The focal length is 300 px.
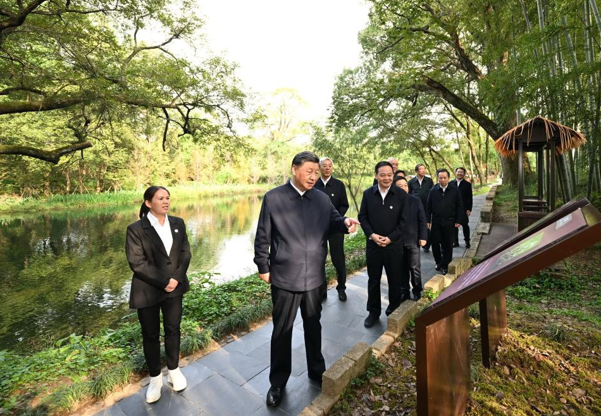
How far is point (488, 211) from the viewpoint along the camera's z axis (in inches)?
387

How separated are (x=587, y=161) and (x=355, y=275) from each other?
241 inches

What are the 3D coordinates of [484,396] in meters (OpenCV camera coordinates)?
(1.31, 1.33, 2.15)

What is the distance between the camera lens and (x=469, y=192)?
6.66m

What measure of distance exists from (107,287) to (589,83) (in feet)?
39.5

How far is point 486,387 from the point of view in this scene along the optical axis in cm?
224

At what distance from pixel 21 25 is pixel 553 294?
10.9 meters

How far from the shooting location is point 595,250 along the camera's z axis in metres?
5.97

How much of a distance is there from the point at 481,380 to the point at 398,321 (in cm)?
85

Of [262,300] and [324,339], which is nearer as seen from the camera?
[324,339]

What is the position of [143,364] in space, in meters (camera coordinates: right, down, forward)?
(-1.52, 1.51, 2.86)

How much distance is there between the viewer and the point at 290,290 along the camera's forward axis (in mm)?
2384

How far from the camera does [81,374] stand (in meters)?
2.98

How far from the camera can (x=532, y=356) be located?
8.59ft

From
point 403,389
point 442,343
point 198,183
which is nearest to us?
point 442,343

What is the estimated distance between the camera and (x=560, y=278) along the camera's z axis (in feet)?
15.5

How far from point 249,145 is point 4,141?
40.6ft

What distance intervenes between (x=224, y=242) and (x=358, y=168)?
460 inches

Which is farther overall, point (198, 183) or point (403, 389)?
point (198, 183)

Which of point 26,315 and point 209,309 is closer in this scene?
point 209,309

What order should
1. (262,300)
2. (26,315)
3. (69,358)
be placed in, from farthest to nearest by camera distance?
(26,315), (262,300), (69,358)

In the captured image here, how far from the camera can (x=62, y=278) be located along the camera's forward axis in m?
8.35

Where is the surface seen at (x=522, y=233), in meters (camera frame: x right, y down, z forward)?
(1.45, 0.17, 1.96)
